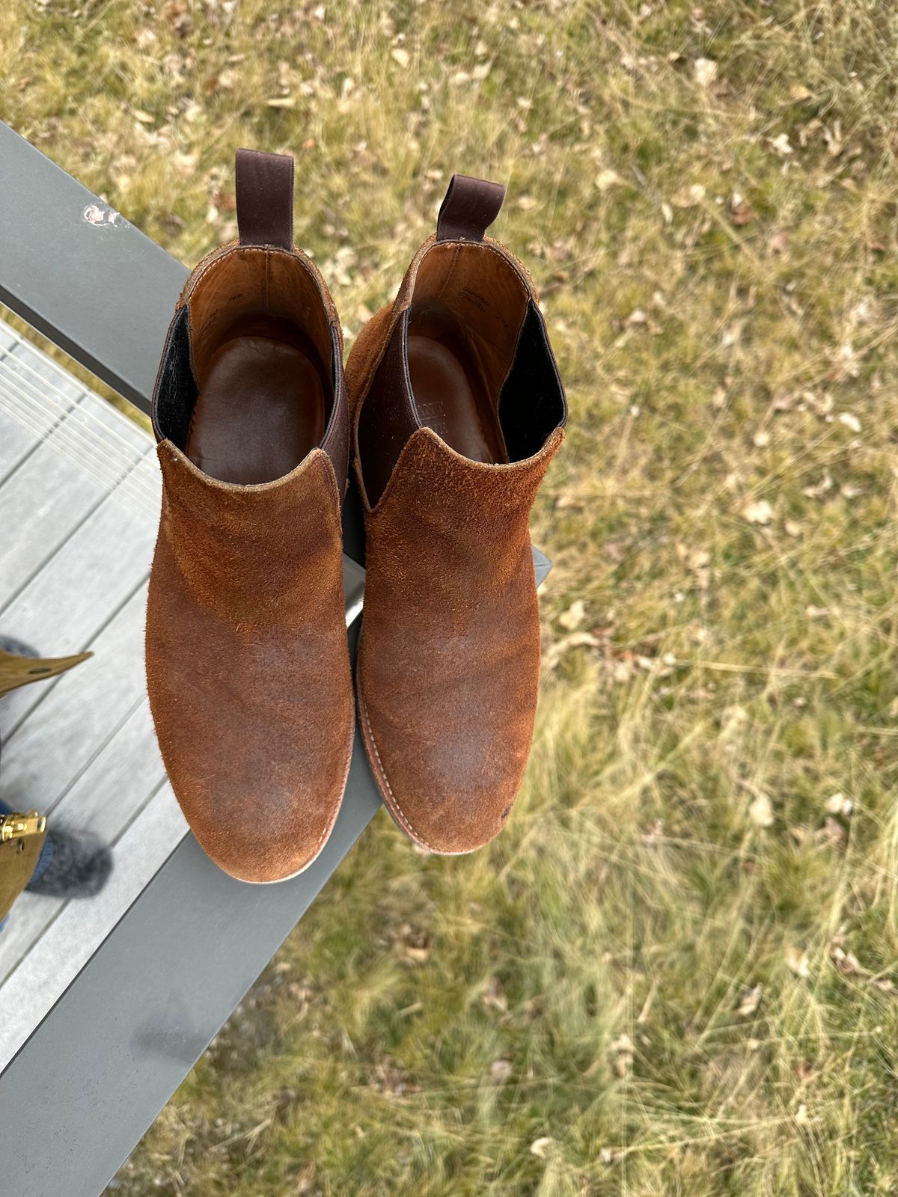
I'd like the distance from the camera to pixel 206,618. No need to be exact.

18 in

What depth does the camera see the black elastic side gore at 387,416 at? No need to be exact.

18 in

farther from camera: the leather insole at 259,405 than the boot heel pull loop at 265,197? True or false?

true

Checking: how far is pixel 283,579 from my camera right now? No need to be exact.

17 in

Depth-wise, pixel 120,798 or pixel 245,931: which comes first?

pixel 245,931

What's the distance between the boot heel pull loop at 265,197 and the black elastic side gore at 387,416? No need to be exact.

4 in

